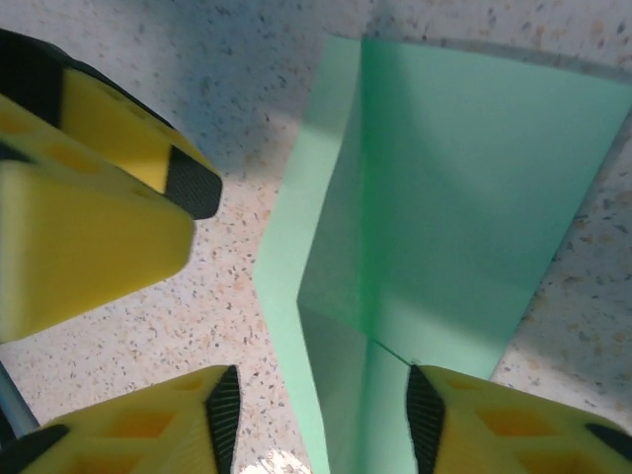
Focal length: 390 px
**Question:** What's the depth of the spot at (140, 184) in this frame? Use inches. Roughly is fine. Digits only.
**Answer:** 3

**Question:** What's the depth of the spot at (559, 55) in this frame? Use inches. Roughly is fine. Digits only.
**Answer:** 4

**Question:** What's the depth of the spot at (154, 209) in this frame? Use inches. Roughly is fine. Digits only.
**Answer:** 3

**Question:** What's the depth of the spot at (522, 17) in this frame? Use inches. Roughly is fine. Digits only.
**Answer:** 4

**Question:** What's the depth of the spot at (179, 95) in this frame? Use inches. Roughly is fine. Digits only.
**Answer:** 8

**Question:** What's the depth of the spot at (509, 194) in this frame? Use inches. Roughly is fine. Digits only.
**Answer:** 4

